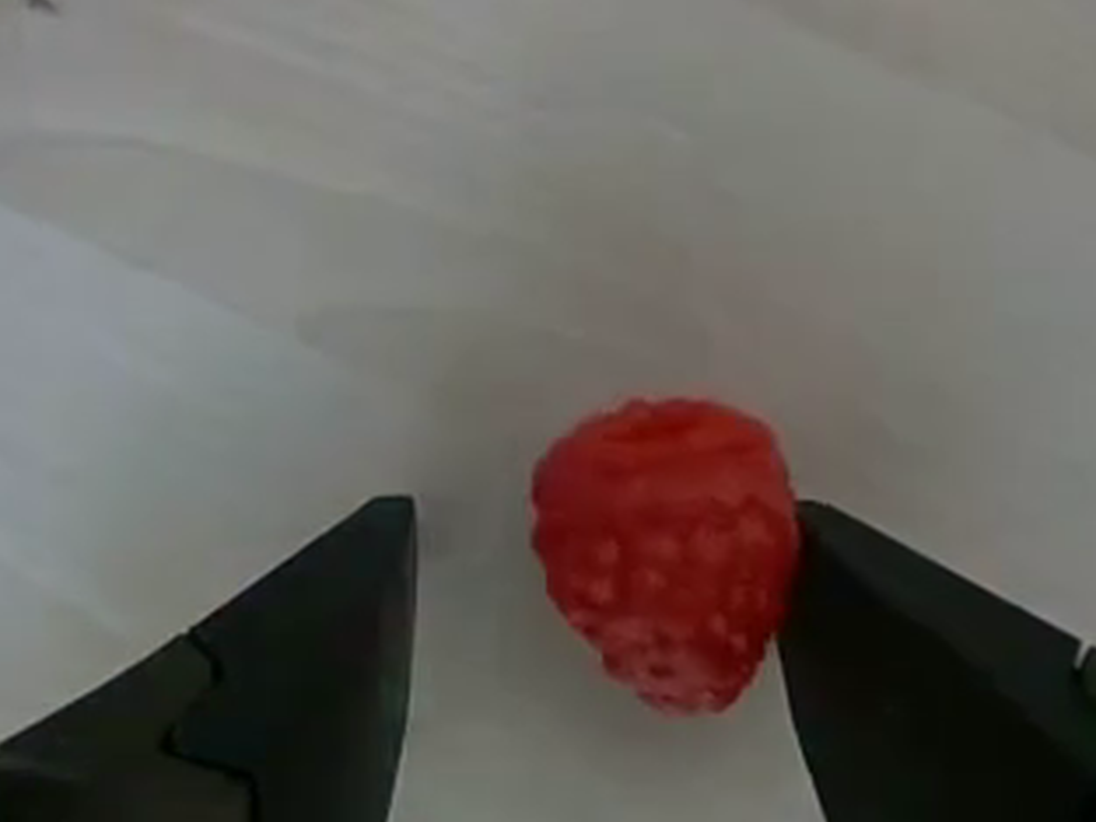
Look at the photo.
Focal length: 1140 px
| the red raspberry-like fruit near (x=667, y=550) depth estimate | 9.5 cm |
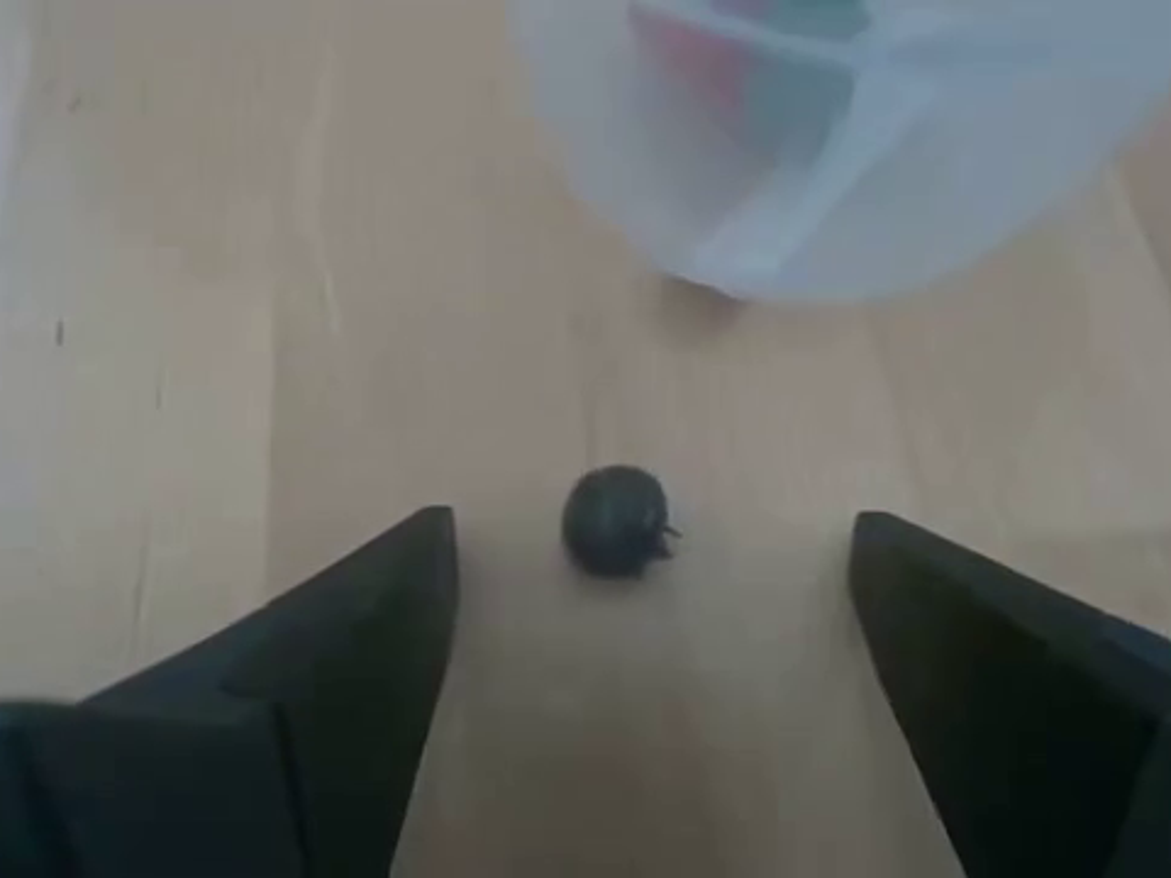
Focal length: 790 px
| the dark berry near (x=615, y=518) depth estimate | 10.9 cm |
